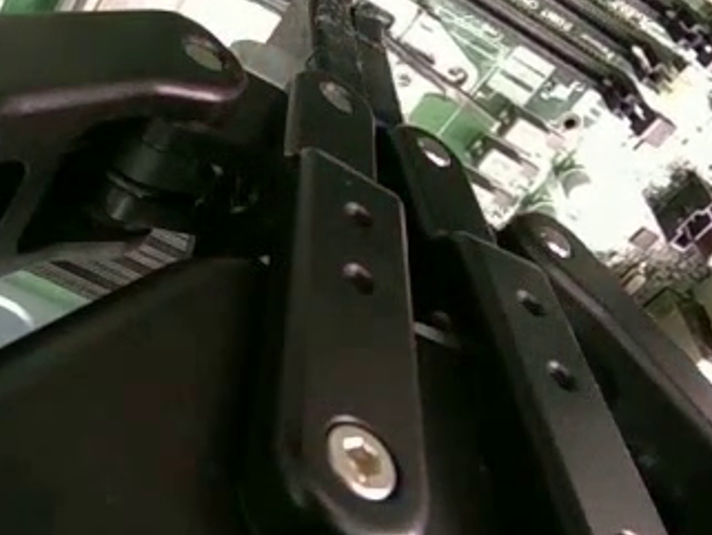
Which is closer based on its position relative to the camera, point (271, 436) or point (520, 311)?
point (271, 436)

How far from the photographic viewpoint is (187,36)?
117 millimetres

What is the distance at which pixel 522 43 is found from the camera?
0.21 m

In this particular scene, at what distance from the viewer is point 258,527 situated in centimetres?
6.8

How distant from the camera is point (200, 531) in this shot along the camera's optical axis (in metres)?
0.07

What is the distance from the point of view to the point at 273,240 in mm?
97

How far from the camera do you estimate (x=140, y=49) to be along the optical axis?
0.11m

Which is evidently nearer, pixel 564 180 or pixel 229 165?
pixel 229 165

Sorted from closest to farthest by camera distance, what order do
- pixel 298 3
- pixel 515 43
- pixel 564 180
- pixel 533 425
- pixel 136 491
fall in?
pixel 136 491
pixel 533 425
pixel 298 3
pixel 515 43
pixel 564 180

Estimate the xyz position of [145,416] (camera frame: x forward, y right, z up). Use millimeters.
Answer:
(71, -17, -12)

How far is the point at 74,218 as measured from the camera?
11.0 centimetres

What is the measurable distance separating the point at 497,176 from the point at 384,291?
143 mm

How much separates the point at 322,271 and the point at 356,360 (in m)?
0.01

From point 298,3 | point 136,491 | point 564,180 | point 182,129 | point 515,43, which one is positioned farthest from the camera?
point 564,180

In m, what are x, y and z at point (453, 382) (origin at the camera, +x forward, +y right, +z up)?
(0.098, 0.010, -0.012)

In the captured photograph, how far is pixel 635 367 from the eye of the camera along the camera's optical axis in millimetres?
117

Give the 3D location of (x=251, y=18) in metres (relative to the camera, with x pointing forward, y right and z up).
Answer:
(0.195, -0.024, 0.056)

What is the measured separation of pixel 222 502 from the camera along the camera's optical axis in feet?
0.23

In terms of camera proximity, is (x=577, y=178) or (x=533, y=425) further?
(x=577, y=178)

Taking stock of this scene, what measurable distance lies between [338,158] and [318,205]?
0.02m

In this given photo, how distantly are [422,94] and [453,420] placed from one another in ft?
0.45

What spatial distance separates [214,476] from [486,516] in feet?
0.09
